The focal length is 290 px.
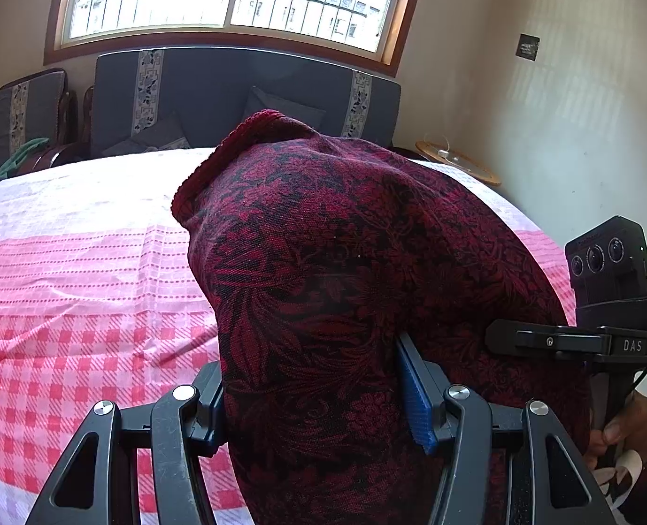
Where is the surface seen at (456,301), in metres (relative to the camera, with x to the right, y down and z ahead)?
(0.062, 0.018, 0.125)

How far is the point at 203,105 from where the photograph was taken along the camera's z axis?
104.9 centimetres

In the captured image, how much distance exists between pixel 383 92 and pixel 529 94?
950mm

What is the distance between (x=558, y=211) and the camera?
1.21 metres

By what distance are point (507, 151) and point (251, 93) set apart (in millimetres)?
1492

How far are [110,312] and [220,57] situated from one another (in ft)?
4.05

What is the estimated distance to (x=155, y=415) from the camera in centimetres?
6.4

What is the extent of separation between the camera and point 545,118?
45.43 inches

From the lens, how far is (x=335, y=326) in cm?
9.7

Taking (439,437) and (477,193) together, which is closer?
(439,437)

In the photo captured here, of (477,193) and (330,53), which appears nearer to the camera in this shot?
(477,193)

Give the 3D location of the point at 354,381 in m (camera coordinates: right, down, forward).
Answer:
(0.011, 0.042, 0.096)

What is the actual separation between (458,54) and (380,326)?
2121 mm

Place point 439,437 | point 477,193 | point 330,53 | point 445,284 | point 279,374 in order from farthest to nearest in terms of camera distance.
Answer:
1. point 330,53
2. point 477,193
3. point 445,284
4. point 279,374
5. point 439,437

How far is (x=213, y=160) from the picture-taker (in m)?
0.14

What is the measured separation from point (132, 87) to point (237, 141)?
127.1 centimetres

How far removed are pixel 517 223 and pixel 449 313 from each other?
67.0 cm

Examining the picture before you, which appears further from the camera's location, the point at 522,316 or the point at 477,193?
the point at 477,193

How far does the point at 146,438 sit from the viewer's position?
6.1cm

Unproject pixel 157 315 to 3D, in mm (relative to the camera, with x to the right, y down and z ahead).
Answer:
(-141, 46, 214)

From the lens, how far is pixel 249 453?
3.17 inches

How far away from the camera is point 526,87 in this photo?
3.935 ft

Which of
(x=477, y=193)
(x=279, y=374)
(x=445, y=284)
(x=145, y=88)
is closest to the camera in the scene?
(x=279, y=374)
